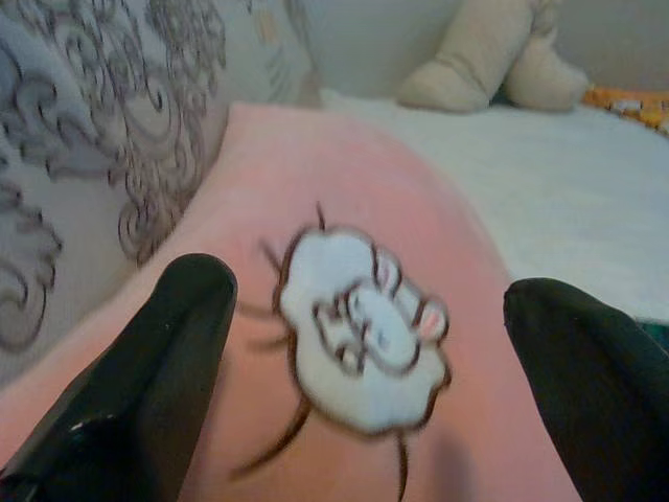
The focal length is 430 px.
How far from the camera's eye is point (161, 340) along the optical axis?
0.222ft

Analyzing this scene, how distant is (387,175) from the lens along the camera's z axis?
256 millimetres

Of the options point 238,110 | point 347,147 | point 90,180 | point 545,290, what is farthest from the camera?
point 238,110

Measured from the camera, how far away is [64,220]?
0.165 meters

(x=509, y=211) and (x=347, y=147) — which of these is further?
(x=509, y=211)

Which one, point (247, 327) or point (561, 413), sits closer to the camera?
point (561, 413)

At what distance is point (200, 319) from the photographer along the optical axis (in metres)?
0.078

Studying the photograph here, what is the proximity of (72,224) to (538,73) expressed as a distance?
1.157 m

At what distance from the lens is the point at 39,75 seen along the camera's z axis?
0.159m

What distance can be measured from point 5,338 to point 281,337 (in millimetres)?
86

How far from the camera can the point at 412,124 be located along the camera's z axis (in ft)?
3.024

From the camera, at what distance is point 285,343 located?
142 millimetres

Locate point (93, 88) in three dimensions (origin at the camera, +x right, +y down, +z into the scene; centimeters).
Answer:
(-11.0, -7.4, 19.1)

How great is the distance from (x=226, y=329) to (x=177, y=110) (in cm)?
22.9

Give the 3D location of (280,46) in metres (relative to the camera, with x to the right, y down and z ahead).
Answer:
(-0.090, -0.325, 0.668)

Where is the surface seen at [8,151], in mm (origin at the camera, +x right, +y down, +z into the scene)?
(-112, -35, 144)

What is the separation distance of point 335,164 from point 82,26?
136 millimetres

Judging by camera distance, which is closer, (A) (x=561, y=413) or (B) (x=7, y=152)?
(A) (x=561, y=413)

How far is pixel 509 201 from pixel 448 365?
0.508m

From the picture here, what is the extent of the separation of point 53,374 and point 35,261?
0.050 metres

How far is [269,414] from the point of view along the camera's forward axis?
127 mm

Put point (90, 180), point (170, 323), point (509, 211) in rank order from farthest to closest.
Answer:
point (509, 211), point (90, 180), point (170, 323)

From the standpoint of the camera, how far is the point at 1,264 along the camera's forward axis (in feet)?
0.450
